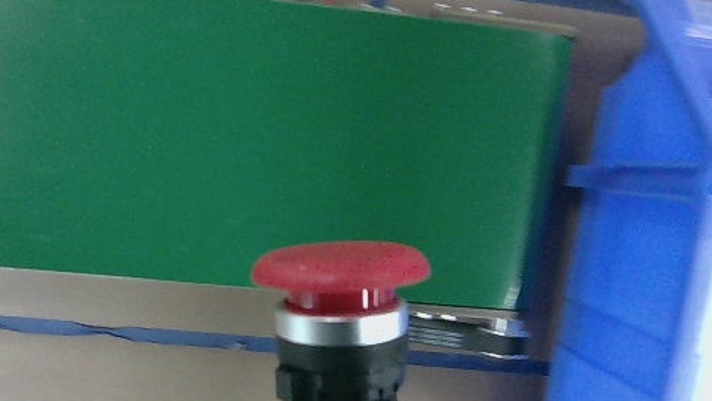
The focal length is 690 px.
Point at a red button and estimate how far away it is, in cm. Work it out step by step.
Pixel: (344, 276)
Edges: (252, 277), (424, 277)
Span in pixels = 424 − 252 = 172 px
True span ≈ 4.1 cm
Distance = focal length × true span / span in pixels = 690 × 4.1 / 172 = 16.4 cm
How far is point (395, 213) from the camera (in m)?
0.369
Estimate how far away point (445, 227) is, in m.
0.372
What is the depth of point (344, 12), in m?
0.353
